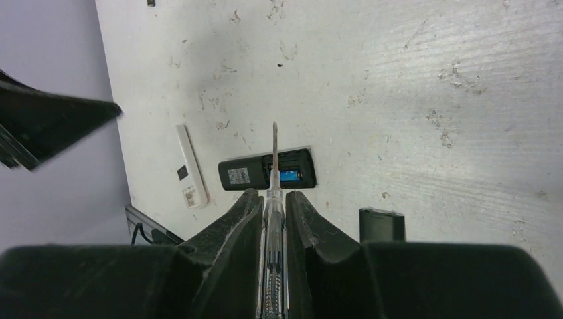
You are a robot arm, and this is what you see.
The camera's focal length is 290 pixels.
Q1. Distance of the spot at pixel 390,175 from the lens? No need to be exact. Spell it out.
A1. Twenty-three centimetres

Q2. Please give distance of the spot at pixel 158,119 from the spot at pixel 303,94. No need to be exact. Spell it out.
A2. Thirty-six centimetres

Q3. The spot at pixel 158,119 closer than the spot at pixel 298,64?
A3. No

